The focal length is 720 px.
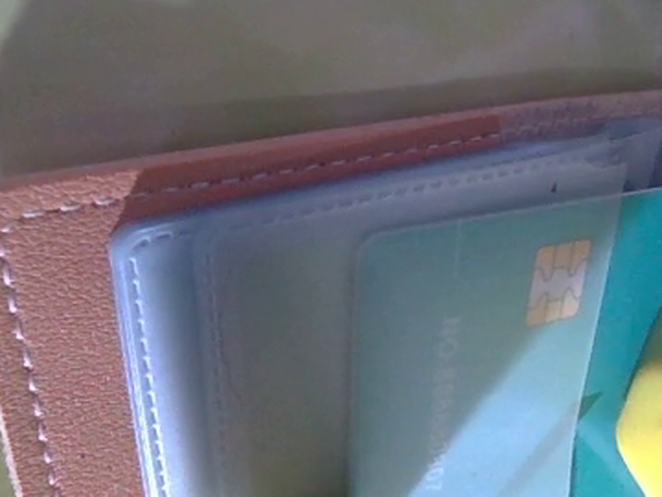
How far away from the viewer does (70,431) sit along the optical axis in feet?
0.241

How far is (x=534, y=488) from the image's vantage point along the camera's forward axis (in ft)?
0.345

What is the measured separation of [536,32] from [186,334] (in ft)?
0.176

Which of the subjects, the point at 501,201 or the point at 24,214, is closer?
the point at 24,214

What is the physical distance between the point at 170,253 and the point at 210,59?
1.9 cm

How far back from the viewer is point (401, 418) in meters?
0.089

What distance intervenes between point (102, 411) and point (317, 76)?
0.041m

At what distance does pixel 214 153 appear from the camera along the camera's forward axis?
7.1cm

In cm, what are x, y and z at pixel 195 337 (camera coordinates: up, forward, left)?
(-0.9, 7.3, 1.4)

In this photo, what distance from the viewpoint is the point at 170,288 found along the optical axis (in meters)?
0.070

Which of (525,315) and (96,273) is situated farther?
(525,315)

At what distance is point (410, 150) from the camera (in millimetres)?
80

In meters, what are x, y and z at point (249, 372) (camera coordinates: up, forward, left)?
(-0.013, 0.077, 0.009)

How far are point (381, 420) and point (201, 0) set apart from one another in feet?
0.170

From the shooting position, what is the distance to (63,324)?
69 mm

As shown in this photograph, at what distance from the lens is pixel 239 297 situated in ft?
0.241

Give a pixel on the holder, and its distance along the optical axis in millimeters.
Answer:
(56,369), 70 millimeters
